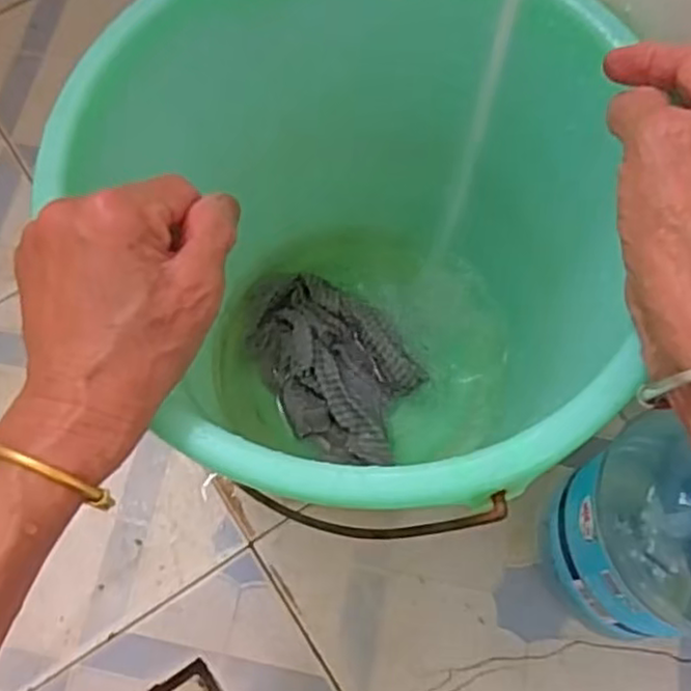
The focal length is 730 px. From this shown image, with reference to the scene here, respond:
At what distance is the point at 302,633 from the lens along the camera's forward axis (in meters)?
0.52

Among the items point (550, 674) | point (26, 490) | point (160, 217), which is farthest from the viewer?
point (550, 674)

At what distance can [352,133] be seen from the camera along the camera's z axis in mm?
542

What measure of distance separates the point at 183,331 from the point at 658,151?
18.5cm

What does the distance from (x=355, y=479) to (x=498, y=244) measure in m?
0.31

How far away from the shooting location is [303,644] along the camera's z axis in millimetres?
520

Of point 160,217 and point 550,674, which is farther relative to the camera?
point 550,674

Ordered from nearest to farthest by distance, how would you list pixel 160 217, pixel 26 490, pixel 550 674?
pixel 26 490, pixel 160 217, pixel 550 674

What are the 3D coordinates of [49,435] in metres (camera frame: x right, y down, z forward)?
(-0.104, 0.031, 0.253)

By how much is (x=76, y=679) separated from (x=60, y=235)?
0.39 meters

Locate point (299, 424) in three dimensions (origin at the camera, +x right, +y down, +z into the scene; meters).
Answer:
(-0.034, 0.059, 0.537)

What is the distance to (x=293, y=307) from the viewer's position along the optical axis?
57.2 cm

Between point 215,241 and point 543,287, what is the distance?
305 millimetres

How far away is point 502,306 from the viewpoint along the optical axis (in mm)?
558

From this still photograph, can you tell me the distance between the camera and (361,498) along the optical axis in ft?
0.93

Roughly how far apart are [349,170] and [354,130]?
3.2 centimetres

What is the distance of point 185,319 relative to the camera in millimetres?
273

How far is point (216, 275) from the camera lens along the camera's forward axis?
283 mm

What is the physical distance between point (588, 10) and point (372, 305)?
0.27 m

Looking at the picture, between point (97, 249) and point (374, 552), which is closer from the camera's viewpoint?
point (97, 249)

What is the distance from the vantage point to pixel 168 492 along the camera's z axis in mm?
567

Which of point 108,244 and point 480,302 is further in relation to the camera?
point 480,302

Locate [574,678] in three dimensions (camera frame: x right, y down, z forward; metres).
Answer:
(0.161, 0.234, 0.509)
